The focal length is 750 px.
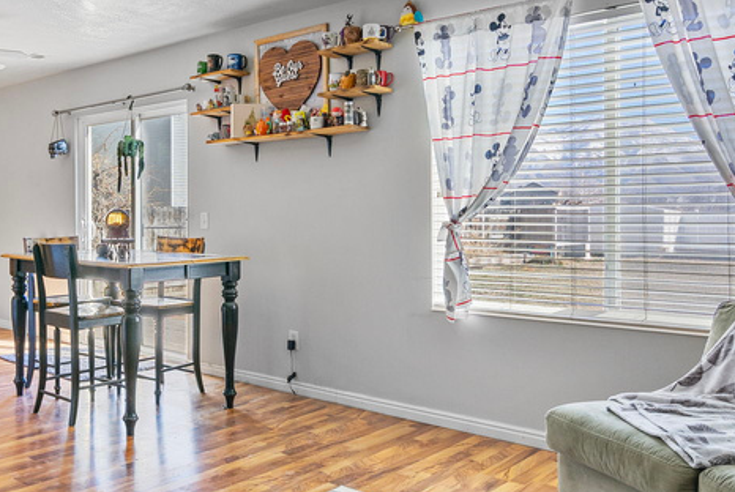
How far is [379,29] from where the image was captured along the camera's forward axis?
4.26 meters

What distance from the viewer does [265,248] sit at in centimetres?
503

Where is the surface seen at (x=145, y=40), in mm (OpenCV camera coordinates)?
(-1638, -1524, 5280)

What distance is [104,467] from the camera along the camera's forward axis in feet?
10.8

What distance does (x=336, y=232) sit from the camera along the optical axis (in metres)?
4.70

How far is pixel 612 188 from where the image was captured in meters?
3.85

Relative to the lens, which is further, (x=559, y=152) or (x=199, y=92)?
(x=199, y=92)

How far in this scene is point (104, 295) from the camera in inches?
190

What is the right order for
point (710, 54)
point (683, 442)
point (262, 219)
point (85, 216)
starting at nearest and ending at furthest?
point (683, 442) → point (710, 54) → point (262, 219) → point (85, 216)

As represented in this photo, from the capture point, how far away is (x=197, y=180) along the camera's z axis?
5.39 m

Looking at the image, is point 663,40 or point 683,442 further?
point 663,40

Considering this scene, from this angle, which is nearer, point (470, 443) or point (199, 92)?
point (470, 443)

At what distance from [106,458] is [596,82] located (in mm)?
2947

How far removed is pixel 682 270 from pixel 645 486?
136 cm

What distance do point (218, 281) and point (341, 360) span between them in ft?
3.63

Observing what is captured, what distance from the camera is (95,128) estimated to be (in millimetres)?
6122

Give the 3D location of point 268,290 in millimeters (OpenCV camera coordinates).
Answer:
(-685, 299, 5029)

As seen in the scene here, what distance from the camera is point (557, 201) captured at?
3989 millimetres

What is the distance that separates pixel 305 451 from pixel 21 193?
14.9ft

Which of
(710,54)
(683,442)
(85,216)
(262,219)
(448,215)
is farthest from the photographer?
(85,216)

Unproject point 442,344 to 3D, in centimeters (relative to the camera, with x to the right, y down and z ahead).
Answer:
(37, 54, 431)

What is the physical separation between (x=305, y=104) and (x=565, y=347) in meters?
2.03

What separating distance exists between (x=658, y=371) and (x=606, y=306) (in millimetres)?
359
